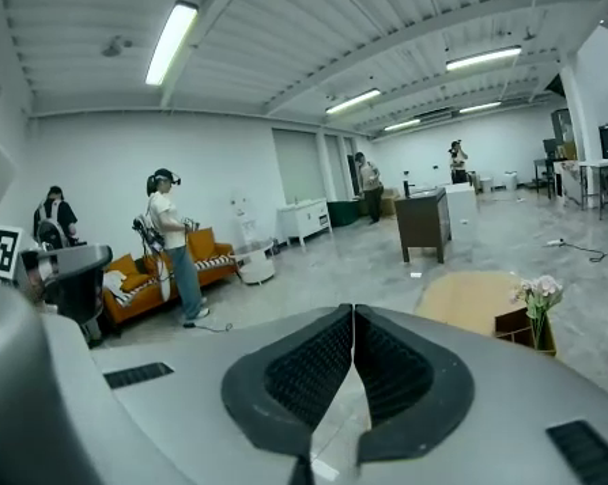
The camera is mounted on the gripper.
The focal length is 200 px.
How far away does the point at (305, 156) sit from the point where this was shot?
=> 5.09 metres
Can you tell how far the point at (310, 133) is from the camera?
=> 5.18 metres
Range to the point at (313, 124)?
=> 4.69 metres
